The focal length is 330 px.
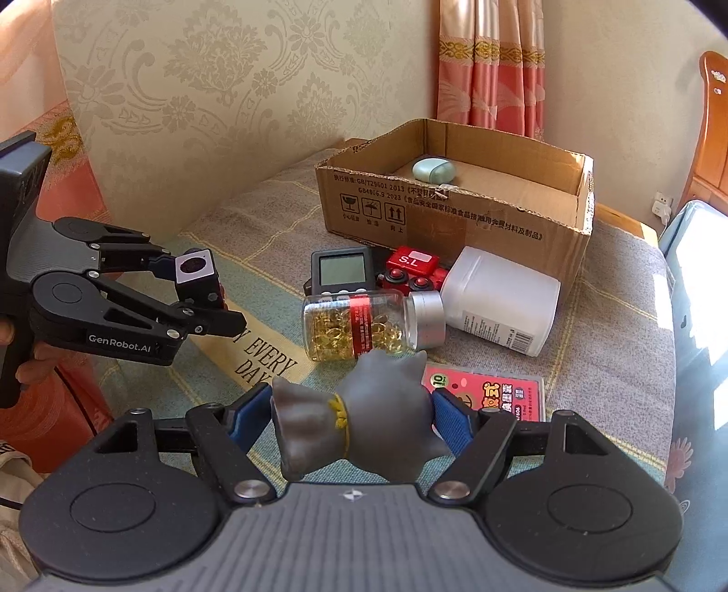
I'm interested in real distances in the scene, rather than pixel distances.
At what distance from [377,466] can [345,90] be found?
0.638 m

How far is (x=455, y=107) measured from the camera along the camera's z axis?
77.6 centimetres

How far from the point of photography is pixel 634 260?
0.966ft

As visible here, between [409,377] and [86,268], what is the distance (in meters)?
0.182

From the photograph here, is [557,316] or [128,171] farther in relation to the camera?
[128,171]

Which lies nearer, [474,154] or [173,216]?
[173,216]

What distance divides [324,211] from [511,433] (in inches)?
11.98

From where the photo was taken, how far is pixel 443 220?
266 millimetres

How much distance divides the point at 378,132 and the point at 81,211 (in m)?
0.619

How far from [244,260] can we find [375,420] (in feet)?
0.894

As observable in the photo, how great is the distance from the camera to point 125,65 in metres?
0.234

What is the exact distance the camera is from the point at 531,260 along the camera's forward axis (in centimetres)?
23.8

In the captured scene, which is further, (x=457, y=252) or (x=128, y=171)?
(x=128, y=171)

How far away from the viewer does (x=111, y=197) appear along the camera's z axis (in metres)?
0.305

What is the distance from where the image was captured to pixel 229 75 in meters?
0.351

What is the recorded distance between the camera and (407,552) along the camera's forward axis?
0.042 metres

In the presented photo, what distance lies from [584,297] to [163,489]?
1.083ft

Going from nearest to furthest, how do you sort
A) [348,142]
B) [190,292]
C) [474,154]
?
[190,292], [474,154], [348,142]

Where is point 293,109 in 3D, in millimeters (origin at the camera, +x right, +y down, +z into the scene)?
(-94, -328, 471)

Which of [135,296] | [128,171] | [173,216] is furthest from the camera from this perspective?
[173,216]

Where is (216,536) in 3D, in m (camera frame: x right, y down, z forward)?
(-0.022, 0.036, 0.042)

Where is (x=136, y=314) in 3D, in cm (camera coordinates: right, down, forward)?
(-10.9, 0.1, 14.7)

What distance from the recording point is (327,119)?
543mm
